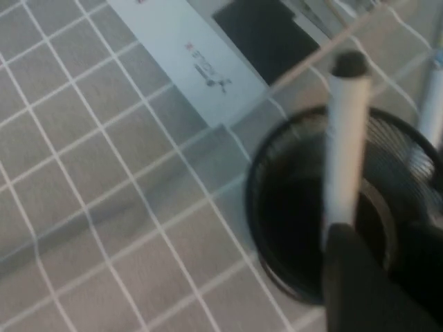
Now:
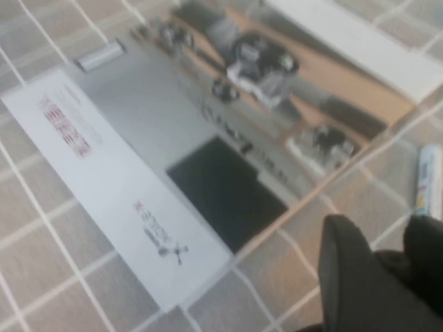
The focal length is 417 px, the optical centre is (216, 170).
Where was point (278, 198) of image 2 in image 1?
[311, 39]
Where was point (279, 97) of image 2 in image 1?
out of view
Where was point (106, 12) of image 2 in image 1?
out of view
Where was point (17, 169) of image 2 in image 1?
[89, 16]
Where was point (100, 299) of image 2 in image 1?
[162, 117]
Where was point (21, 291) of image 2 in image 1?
[101, 111]
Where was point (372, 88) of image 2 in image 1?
out of view
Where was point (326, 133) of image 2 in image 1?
out of view
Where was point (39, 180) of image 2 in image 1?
[106, 24]
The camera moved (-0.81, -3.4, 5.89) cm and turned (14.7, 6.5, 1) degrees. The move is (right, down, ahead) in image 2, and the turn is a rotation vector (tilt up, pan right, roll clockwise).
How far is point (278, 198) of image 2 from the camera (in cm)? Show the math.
Match in image 1: (311, 39)
Lens distortion: small
Without the rotation = (311, 39) rotated by (-14.7, -6.5, -1) degrees = (258, 150)
Shift in y = 150 - 198 = -48 px
Pixels from centre = 150 - 170 = -20 px
Depth = (focal length * move down - pixels from centre * move ahead) / shift = (417 * (-3.4) - (-20) * 5.89) / (-48) = (-1417.8 - (-117.8)) / (-48) = -1300 / (-48) = 27.1 cm
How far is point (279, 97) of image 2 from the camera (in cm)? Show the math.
Match in image 1: out of view, so can't triangulate
Depth ~ 32.9 cm
